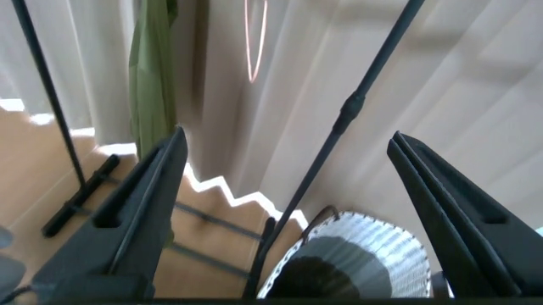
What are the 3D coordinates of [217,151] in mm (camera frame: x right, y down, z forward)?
(-201, -13, 1077)

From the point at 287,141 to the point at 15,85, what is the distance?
1.023 meters

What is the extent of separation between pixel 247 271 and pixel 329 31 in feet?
2.798

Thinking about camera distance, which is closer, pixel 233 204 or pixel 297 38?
pixel 297 38

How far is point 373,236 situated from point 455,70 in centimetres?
53.9

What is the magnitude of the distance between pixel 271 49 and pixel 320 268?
2.527 ft

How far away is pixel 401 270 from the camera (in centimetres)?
86.2

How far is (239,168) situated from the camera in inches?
44.19

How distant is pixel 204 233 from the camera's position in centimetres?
106.2

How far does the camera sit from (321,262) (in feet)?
3.312

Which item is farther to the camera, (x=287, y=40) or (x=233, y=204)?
(x=233, y=204)

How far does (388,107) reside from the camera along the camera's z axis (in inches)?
30.59

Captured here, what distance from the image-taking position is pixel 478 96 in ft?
2.294

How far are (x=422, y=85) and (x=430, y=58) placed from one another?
0.259ft

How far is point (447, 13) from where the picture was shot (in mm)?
567

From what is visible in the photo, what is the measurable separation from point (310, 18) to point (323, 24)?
0.109 ft

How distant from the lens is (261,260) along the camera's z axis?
1.045 metres

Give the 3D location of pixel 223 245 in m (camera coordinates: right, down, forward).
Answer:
(-0.174, 0.348, 1.056)

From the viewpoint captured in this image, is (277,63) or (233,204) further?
(233,204)

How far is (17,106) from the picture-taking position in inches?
43.30

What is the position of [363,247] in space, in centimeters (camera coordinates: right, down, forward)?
(32.4, 31.9, 93.9)
